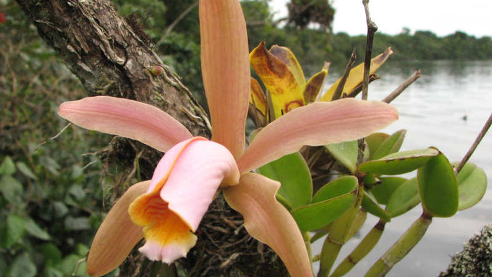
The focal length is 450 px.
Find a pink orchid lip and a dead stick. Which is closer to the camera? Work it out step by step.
Pink orchid lip: at (193, 178), depth ≈ 11.5 cm
Dead stick: at (367, 48), depth ≈ 14.9 cm
Compare the depths: 11.5 < 14.9
Closer: pink orchid lip
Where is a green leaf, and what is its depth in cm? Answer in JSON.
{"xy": [398, 162], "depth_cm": 14.6}
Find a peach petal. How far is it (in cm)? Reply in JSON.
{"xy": [225, 62], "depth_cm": 14.1}
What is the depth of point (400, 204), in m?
0.172
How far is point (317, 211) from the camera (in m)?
0.140
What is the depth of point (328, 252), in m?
0.180
